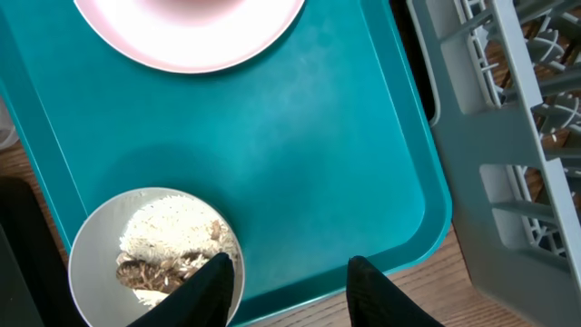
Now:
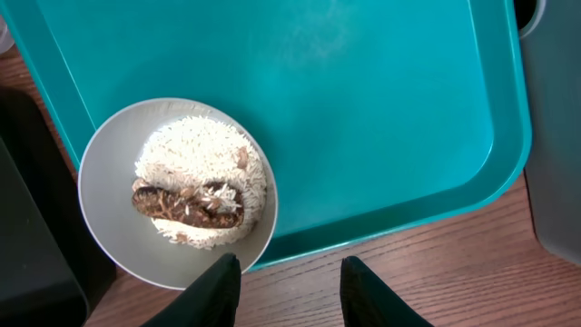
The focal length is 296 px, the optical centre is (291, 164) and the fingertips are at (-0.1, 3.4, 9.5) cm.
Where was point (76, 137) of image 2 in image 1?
[68, 220]
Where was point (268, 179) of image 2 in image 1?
[237, 248]
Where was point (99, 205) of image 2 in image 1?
[86, 280]
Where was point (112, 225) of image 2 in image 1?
[97, 299]
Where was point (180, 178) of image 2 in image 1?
[160, 251]
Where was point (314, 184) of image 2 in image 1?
[279, 250]
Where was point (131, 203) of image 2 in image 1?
[115, 277]
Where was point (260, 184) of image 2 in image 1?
[231, 252]
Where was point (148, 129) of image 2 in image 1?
[133, 209]
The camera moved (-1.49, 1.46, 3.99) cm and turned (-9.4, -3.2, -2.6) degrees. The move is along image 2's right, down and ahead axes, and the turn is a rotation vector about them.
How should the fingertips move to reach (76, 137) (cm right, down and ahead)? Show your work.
Same point in image 1: (68, 220)
Lens distortion: small
With the camera's turn undone = (68, 220) rotated by (9.4, 3.2, 2.6) degrees = (95, 160)
Disparity in y = 160 - 137 = 23 px
Pixels from centre = 160 - 164 = -4 px
Depth = (focal length × move down - pixels from centre × move ahead) / disparity = (296 × 1.46 - (-4) × 3.99) / 23 = (432.16 - (-15.96)) / 23 = 448.12 / 23 = 19.5 cm
Right of the camera = (x - centre x) × depth / focal length = (76 - 291) × 19.5 / 296 = -14.2 cm
Down from the camera = (y - centre y) × depth / focal length = (137 - 164) × 19.5 / 296 = -1.8 cm
From the fingertips = (right, down, depth) - fingertips = (-14.2, -1.8, 19.5) - (-0.1, 3.4, 9.5) = (-14.1, -5.2, 10.0) cm
Would the fingertips close on that exact spot? no
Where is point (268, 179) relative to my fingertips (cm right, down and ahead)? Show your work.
Same point in image 1: (237, 248)
Lens distortion: small
With the camera's turn undone = (237, 248) rotated by (9.4, 3.2, 2.6) degrees = (253, 195)
Disparity in y = 195 - 179 = 16 px
Pixels from centre = 195 - 164 = 31 px
Depth = (focal length × move down - pixels from centre × move ahead) / disparity = (296 × 1.46 - 31 × 3.99) / 16 = (432.16 - 123.69) / 16 = 308.47 / 16 = 19.3 cm
Right of the camera = (x - centre x) × depth / focal length = (268 - 291) × 19.3 / 296 = -1.5 cm
Down from the camera = (y - centre y) × depth / focal length = (179 - 164) × 19.3 / 296 = 1.0 cm
From the fingertips = (right, down, depth) - fingertips = (-1.5, 1.0, 19.3) - (-0.1, 3.4, 9.5) = (-1.4, -2.4, 9.8) cm
Would the fingertips close on that exact spot? no
